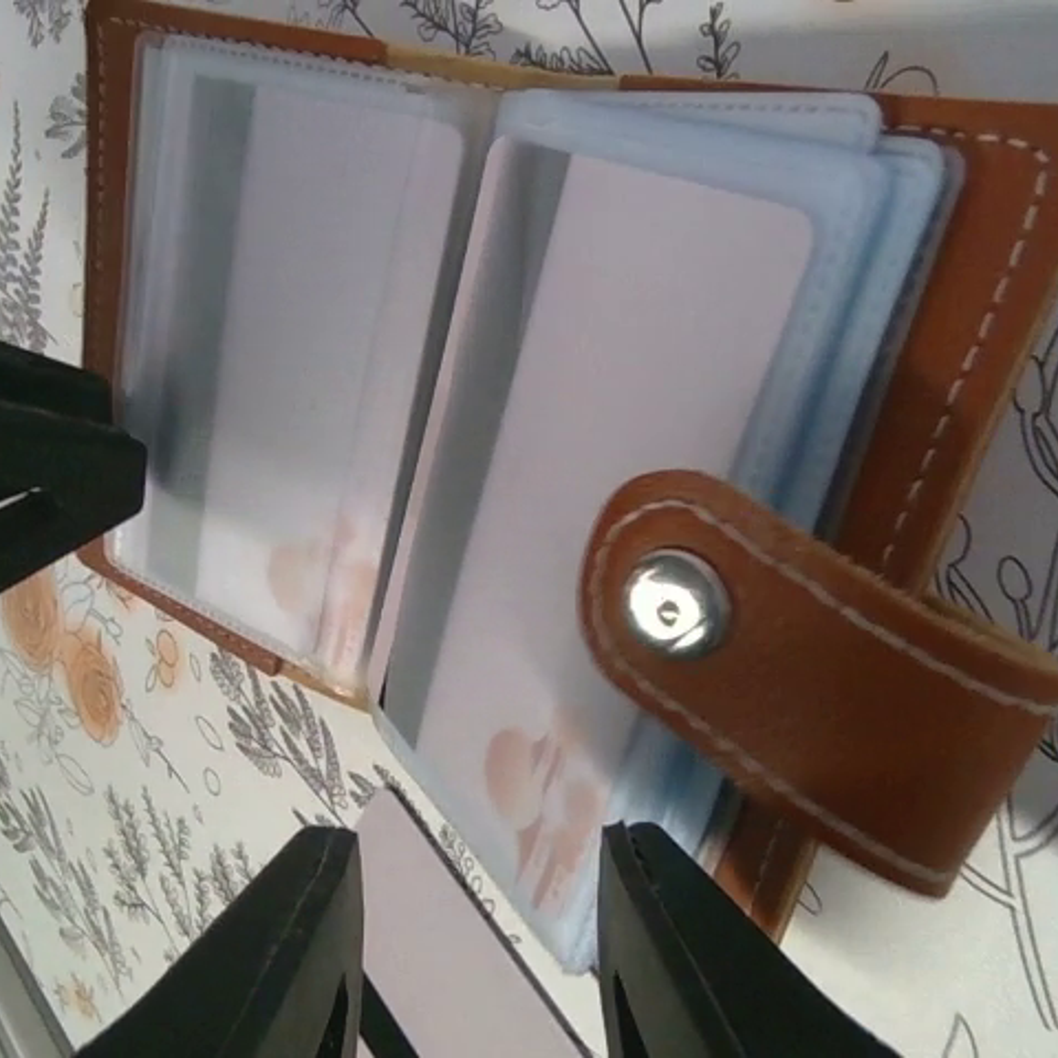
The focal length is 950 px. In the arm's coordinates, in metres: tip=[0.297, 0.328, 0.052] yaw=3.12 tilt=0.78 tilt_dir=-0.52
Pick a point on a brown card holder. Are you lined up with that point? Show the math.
Brown card holder: pixel (869, 706)
Spot straight below the gripper: (634, 802)
Error right in the image: about 0.032 m
Error up in the image: about 0.020 m
Image right, in the arm's axes = (cos(yaw), sin(yaw)) = (cos(3.12), sin(3.12)) = (-1.000, 0.022)
Image up, in the arm's axes = (-sin(yaw), cos(yaw)) = (-0.022, -1.000)
Move = error right * image right + error up * image up = 0.032 * (-1.000, 0.022) + 0.020 * (-0.022, -1.000) = (-0.032, -0.019) m
Target = tip + move = (0.297, 0.328) + (-0.032, -0.019) = (0.265, 0.309) m
Distance to move = sqrt((-0.032)^2 + (-0.019)^2) = 0.037 m
Lined up (within 0.02 m)? 0.037 >= 0.02, so no
